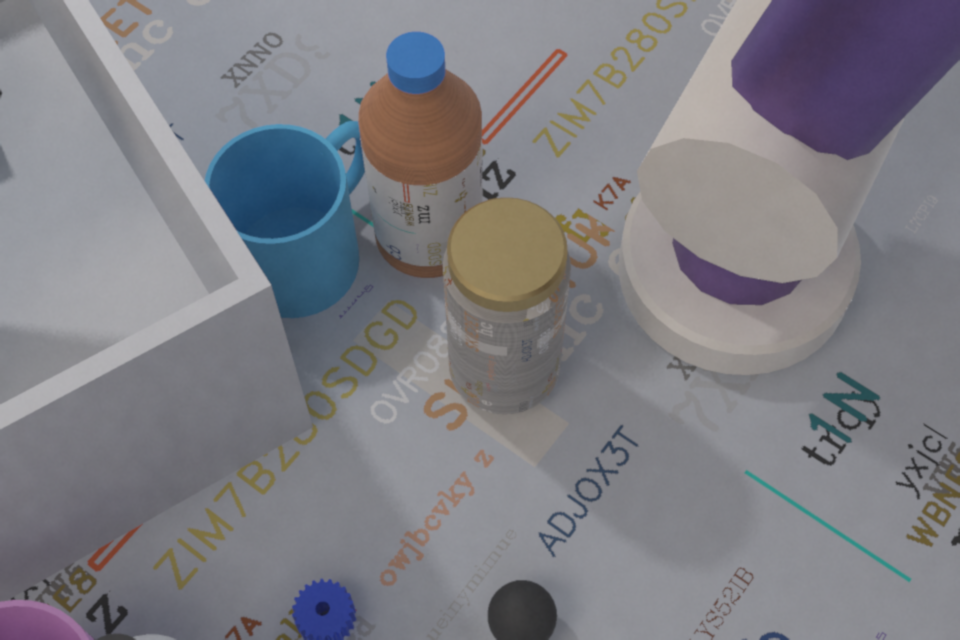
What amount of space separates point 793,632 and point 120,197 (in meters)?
0.481

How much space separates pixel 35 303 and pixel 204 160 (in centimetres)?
14.0

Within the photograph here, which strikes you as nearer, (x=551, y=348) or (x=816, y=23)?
(x=816, y=23)

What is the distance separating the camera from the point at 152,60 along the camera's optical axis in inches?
35.47

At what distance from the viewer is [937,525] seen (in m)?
0.749

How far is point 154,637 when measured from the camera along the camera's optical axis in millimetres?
587

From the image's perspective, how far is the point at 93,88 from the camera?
814mm

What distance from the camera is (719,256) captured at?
70.4cm

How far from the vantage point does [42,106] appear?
2.888ft

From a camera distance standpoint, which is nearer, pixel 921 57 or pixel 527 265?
pixel 921 57

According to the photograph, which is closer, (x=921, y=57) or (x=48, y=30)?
(x=921, y=57)

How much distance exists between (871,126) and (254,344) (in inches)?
12.18

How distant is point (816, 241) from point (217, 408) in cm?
31.3

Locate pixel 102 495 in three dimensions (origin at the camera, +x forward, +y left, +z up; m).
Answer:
(0.698, 0.196, -0.091)

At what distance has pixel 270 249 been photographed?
2.422ft

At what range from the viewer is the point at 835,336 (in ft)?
2.635

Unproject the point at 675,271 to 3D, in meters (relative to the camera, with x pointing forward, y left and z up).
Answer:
(0.784, -0.114, 0.028)
